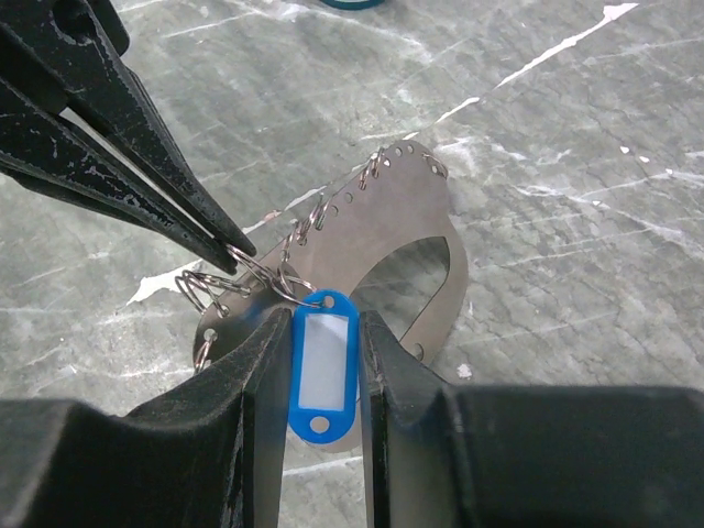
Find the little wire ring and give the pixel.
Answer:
(266, 283)

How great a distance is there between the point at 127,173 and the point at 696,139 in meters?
0.273

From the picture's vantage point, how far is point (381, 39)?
0.278 meters

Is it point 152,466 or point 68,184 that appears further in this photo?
point 68,184

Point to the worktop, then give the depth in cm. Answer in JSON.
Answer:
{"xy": [587, 132], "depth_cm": 25.3}

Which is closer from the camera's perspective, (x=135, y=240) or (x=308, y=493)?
(x=308, y=493)

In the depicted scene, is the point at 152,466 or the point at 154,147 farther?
the point at 154,147

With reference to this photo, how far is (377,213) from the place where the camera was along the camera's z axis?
0.192 meters

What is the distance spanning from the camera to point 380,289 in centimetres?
23.3

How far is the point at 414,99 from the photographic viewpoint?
264mm

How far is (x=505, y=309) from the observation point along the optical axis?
22.7cm

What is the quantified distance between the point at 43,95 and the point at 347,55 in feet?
0.659

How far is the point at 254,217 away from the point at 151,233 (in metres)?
0.055

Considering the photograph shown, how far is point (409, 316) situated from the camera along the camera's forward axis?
229mm

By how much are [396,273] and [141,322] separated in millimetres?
129

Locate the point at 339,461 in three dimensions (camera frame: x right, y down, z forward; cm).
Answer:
(-0.6, 8.7, 21.1)

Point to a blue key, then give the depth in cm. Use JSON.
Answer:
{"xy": [325, 380], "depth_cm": 14.9}

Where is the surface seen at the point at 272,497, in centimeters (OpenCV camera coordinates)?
(-1.8, 5.1, 10.4)

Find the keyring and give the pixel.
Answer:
(428, 257)

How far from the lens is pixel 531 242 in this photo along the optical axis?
0.236 meters

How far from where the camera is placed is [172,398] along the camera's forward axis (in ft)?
0.262
